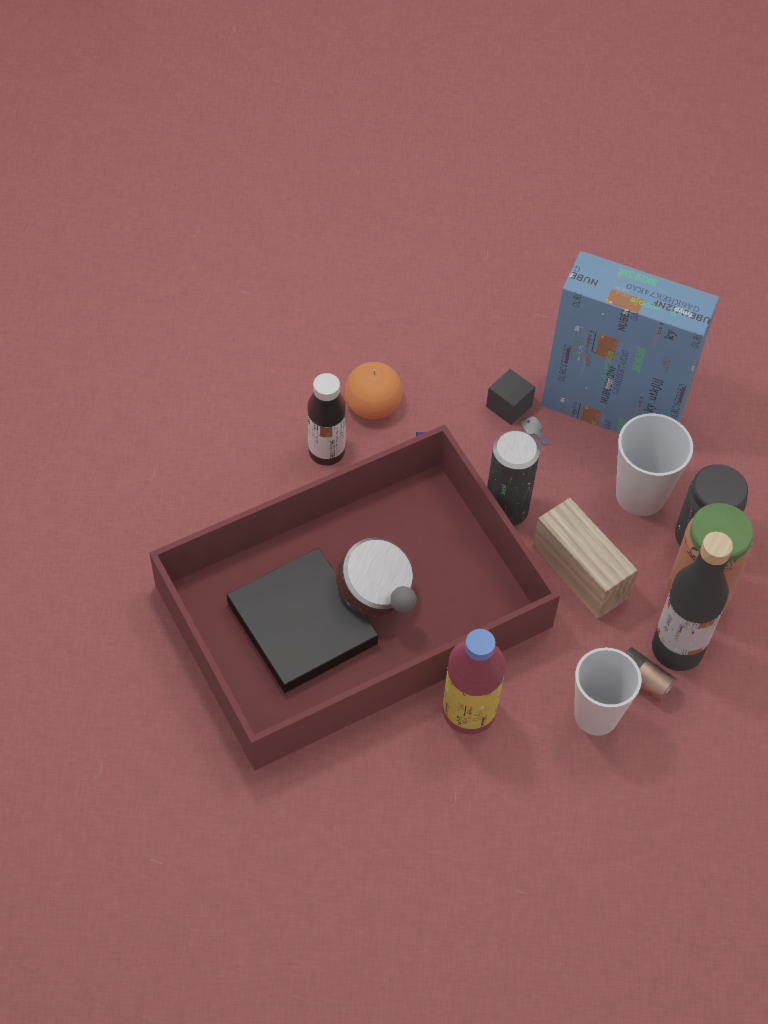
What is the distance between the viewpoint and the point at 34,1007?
1666 millimetres

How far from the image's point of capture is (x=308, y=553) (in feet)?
6.304

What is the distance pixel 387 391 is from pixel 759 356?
49.1 cm

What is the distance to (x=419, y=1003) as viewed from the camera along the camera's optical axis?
5.507 ft

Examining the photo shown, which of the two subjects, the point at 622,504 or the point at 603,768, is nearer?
the point at 603,768

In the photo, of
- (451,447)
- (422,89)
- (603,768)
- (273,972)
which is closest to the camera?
(273,972)

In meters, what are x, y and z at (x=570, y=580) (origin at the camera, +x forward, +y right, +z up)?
(1.923, 0.215, -0.079)

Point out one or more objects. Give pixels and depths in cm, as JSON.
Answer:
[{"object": "cube", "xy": [510, 396], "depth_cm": 202.8}, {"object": "bottle", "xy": [473, 683], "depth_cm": 173.5}]

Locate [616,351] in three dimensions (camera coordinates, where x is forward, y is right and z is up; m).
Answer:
(1.929, 0.269, 0.186)

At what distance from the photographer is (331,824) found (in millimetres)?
1776

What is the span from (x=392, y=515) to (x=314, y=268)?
15.48 inches

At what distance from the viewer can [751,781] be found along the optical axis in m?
1.815

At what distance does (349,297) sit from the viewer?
7.071 feet

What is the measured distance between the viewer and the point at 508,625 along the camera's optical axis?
1.839m

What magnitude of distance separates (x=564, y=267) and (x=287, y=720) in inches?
30.45

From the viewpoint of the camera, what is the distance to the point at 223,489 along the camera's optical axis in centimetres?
199.5

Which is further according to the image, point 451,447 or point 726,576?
point 451,447

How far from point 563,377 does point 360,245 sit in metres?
0.368
